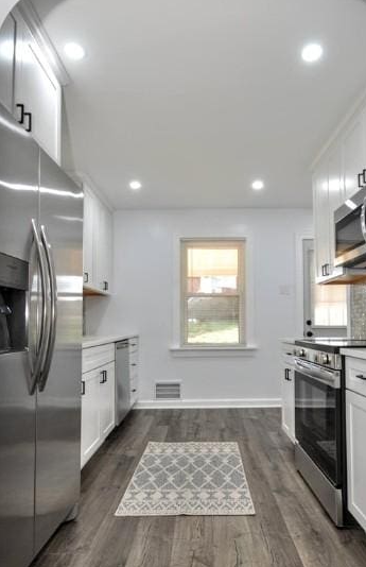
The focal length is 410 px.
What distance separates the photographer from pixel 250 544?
1840 millimetres

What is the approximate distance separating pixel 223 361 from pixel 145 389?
40.7 inches

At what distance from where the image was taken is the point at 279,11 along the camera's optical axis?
2.02m

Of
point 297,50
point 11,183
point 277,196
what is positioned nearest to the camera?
point 11,183

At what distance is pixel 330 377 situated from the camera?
2155 millimetres

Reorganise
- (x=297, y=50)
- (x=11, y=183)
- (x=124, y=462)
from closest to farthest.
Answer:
1. (x=11, y=183)
2. (x=297, y=50)
3. (x=124, y=462)

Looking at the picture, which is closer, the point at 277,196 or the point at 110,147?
the point at 110,147

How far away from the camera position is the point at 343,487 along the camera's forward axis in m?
1.98

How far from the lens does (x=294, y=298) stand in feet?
16.9

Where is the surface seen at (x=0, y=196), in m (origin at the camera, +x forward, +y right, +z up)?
(1.40, -0.60, 0.28)

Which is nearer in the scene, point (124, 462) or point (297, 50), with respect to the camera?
point (297, 50)

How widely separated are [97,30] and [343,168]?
6.19ft

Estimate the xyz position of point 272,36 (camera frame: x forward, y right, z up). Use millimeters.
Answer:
(2194, 455, 1243)

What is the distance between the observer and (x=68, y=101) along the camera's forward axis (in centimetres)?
280

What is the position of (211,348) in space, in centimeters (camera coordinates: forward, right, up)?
(512, 36, -83)

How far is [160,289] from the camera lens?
5239mm

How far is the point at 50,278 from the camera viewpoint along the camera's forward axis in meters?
1.73

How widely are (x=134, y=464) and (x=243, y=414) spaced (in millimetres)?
1939

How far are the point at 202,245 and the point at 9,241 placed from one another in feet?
13.1

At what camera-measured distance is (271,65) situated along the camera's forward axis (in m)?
2.42

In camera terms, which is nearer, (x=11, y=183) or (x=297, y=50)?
(x=11, y=183)

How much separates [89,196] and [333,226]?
2.39 metres

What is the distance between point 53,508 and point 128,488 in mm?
814
